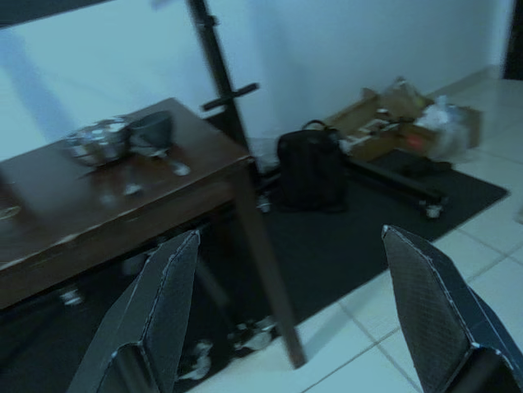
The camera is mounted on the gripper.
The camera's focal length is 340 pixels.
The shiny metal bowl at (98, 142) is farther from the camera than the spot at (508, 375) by 0.61 metres.
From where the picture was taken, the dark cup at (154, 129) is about 0.68 metres away.
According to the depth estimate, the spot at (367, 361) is 0.86 metres from the camera.
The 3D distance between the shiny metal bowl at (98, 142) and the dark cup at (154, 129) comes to 0.11 metres.
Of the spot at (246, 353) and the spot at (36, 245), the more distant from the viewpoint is the spot at (246, 353).
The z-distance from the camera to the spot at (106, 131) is 0.75 metres.
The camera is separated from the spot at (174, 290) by 0.09 metres.
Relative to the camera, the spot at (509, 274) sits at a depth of 0.94 metres.
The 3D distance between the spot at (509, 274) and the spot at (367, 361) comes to 0.49 metres.
